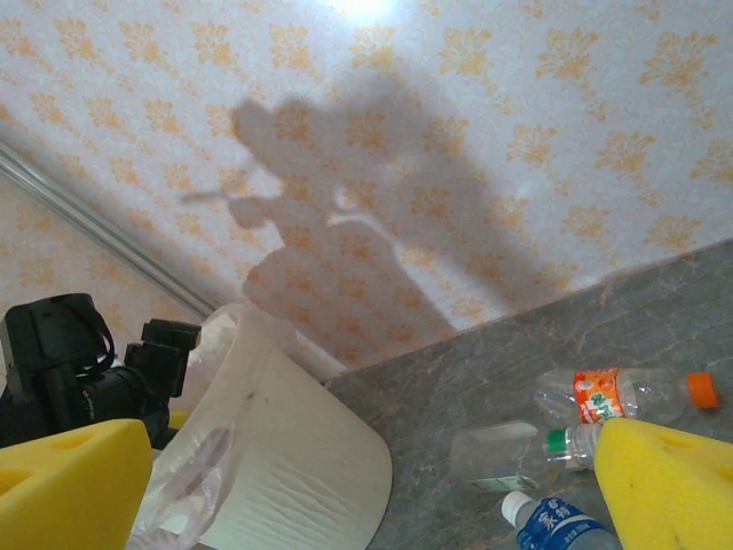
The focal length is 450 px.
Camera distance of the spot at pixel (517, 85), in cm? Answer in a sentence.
In this image, the depth of the spot at pixel (517, 85) is roughly 45.1 cm.
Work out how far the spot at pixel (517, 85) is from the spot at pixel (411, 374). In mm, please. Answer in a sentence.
The real-world distance between the spot at pixel (517, 85) and the spot at pixel (411, 374) is approximately 469 mm.
